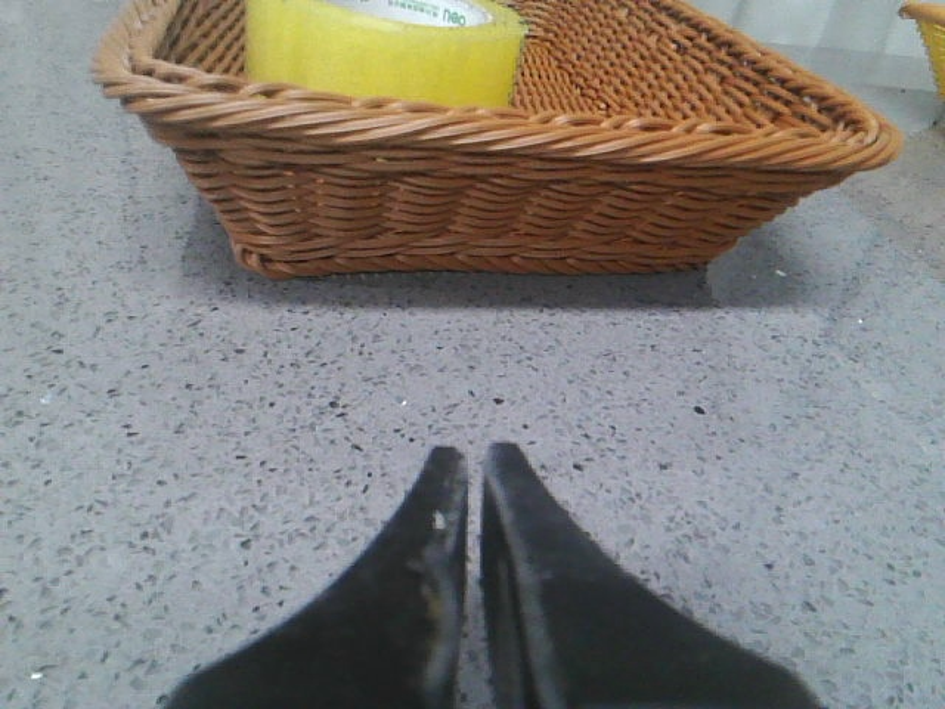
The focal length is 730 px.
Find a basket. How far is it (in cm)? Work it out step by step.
Position in the image: (502, 176)
Edge pixels: (157, 138), (899, 138)
Size in the image = 899 - 157 = 742 px
True size ≈ 22.5 cm
Distance = focal length × true size / size in the image = 730 × 22.5 / 742 = 22.1 cm
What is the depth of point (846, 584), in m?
0.171
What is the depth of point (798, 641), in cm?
15.7
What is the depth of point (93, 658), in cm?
13.2
